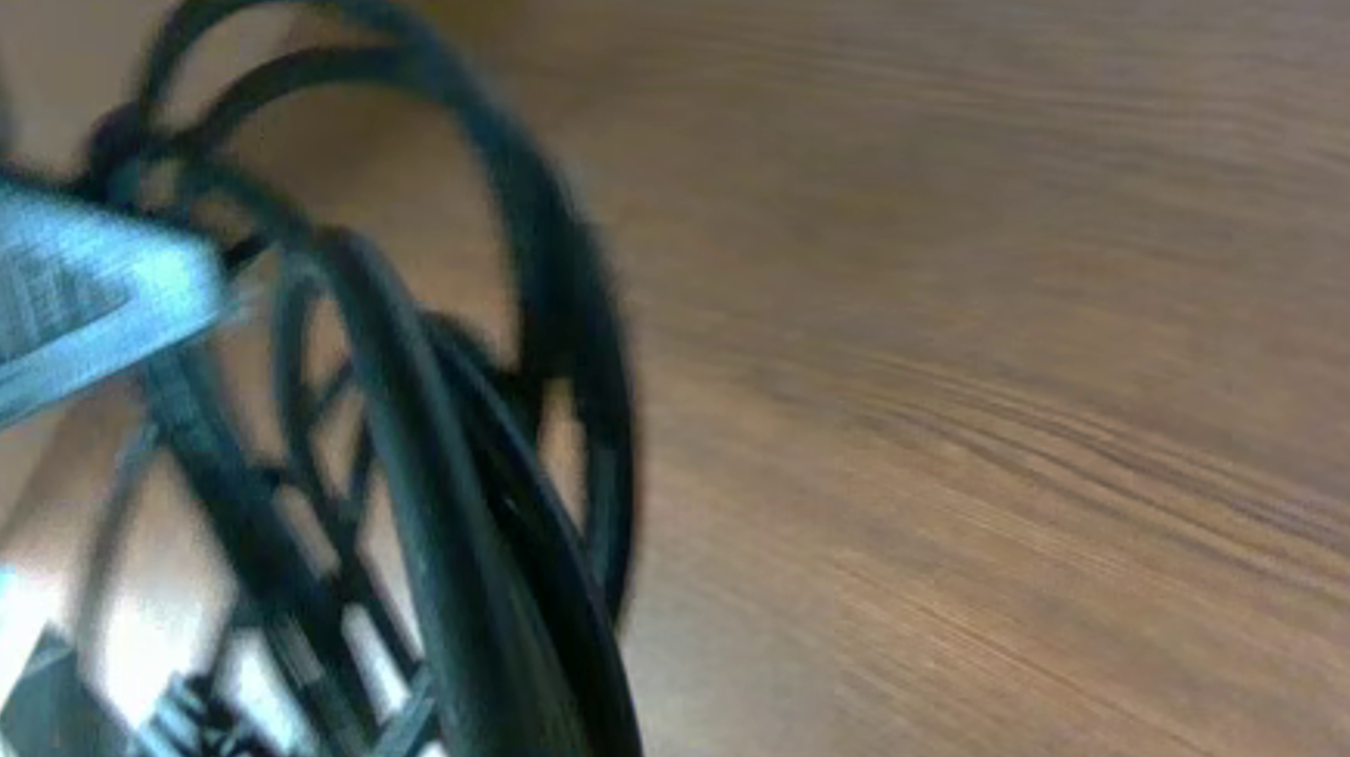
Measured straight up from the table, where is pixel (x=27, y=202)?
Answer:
36.4 cm
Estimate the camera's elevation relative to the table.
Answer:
42.8 cm
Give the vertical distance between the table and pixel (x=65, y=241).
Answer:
35.7 cm
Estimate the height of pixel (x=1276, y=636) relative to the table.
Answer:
0.0 cm
